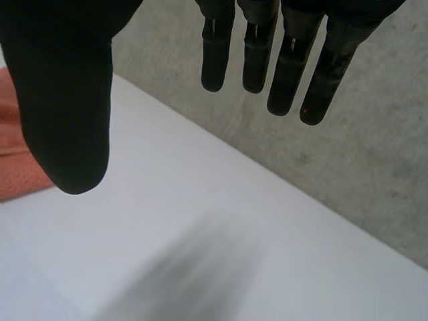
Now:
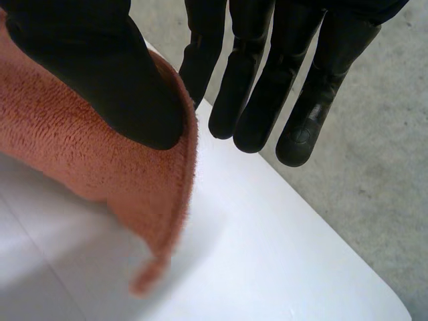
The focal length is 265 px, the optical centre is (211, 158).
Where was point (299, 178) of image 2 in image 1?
[326, 193]
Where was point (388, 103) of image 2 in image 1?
[396, 102]
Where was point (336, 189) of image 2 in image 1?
[367, 197]
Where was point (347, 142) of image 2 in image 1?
[365, 148]
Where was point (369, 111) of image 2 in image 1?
[379, 114]
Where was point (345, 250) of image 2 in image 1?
[394, 258]
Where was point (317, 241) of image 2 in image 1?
[361, 256]
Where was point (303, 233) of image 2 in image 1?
[345, 252]
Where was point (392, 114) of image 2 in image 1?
[403, 112]
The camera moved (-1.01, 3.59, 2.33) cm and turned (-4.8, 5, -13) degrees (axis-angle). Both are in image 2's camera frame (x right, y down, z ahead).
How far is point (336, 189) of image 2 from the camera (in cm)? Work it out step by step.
In image 1: (367, 197)
Lens distortion: small
With the camera's turn undone = (367, 197) rotated by (4.8, -5, 13) degrees = (326, 203)
Parallax in y = 203 − 189 = 14 px
Pixels from centre = 203 − 158 = 45 px
Depth = (focal length × move down − pixels from centre × move ahead) / parallax = (265 × 3.59 − 45 × 2.33) / 14 = (951.35 − 104.85) / 14 = 846.5 / 14 = 60.5 cm
